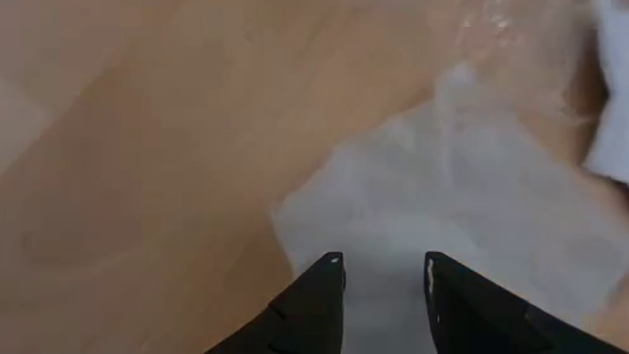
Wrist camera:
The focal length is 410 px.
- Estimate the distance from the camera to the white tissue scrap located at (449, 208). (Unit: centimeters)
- Approximately 11.8 centimeters.
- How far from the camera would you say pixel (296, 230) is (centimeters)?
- Approximately 10.9 centimeters.
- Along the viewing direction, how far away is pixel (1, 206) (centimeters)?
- Approximately 9.9 centimeters.
